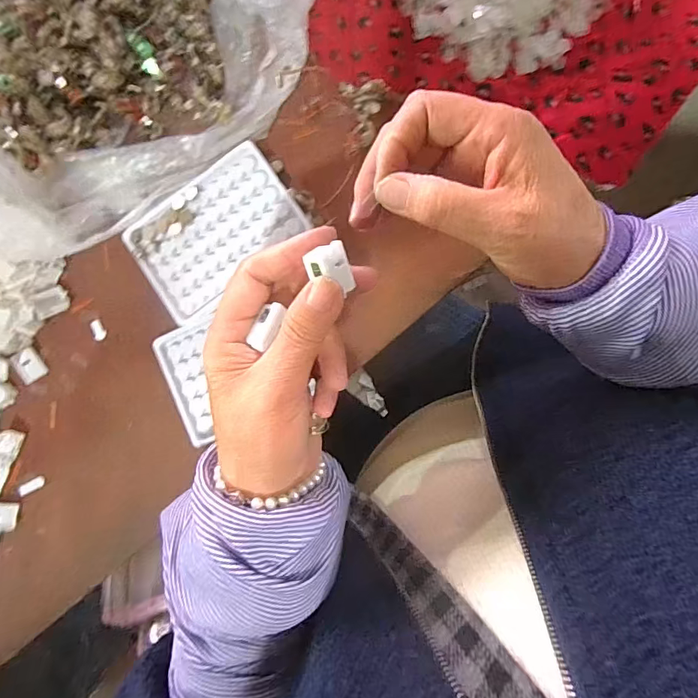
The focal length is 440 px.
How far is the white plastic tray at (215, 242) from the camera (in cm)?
36.1
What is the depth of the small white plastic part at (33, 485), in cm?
37.5
